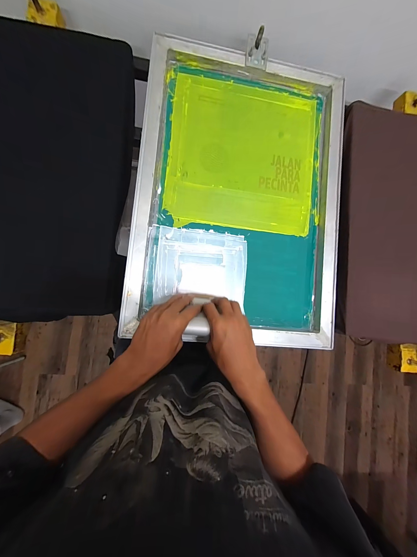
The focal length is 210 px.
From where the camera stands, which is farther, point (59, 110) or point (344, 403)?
point (344, 403)

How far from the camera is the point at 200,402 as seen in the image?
294 mm

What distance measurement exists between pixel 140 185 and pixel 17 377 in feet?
4.335

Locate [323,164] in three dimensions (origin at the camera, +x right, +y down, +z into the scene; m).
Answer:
(0.280, -0.278, 0.524)

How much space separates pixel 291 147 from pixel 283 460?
63.0cm

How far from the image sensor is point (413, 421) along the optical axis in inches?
59.25

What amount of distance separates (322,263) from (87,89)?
0.655 m

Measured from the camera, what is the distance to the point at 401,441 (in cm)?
148.6

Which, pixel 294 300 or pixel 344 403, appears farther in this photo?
pixel 344 403

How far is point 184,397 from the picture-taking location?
0.314m

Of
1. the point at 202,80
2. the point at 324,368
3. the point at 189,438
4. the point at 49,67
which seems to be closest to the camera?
the point at 189,438

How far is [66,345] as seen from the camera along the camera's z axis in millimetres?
1211

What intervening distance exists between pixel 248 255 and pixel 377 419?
5.711 feet

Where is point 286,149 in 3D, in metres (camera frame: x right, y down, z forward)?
(0.190, -0.315, 0.525)

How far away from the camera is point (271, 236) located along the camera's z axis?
513 mm

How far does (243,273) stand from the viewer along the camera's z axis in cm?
49.3

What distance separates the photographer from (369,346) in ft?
4.734

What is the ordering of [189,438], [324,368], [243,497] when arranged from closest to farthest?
[243,497], [189,438], [324,368]

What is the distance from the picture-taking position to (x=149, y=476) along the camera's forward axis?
7.40 inches

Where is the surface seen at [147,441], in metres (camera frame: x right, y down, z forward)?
(-0.062, 0.164, 0.216)

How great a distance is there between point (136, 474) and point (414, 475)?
91.04 inches

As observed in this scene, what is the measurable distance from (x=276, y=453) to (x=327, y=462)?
5.069ft

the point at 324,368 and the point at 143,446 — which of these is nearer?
the point at 143,446
